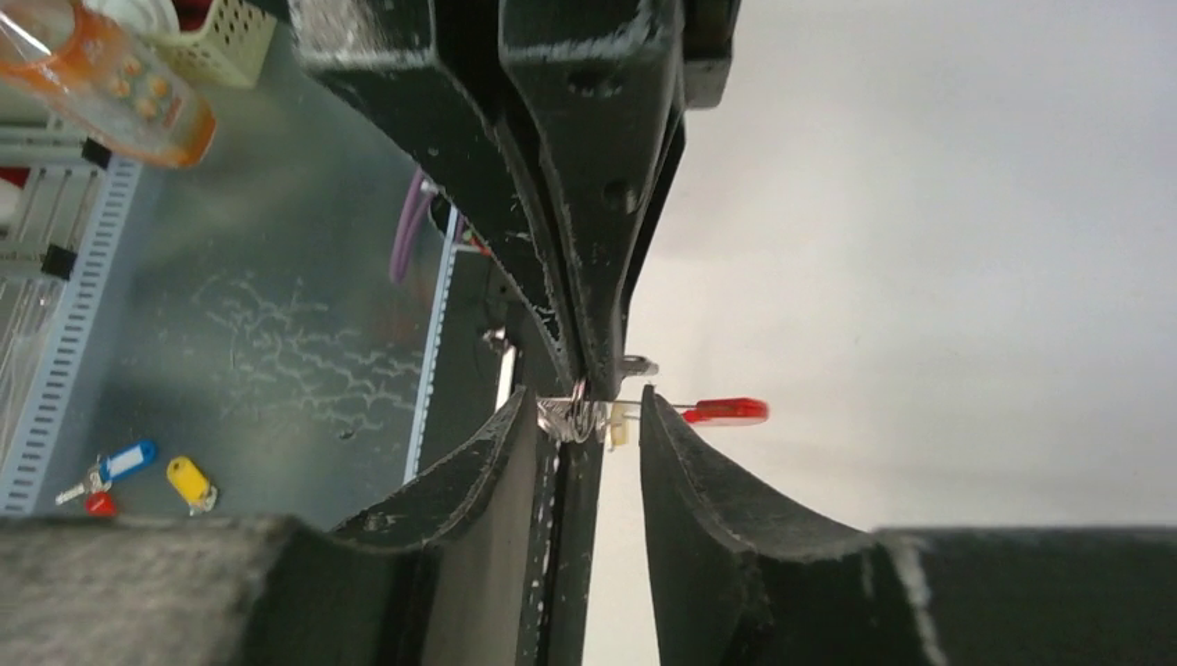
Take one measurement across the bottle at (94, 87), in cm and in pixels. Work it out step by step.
Real span: about 8.8 cm
Edges: (73, 121), (130, 35)
Span in pixels = sqrt((130 - 73)^2 + (121 - 35)^2) = 103 px
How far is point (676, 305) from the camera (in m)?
0.524
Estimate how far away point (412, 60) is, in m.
0.076
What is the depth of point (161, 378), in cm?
54.3
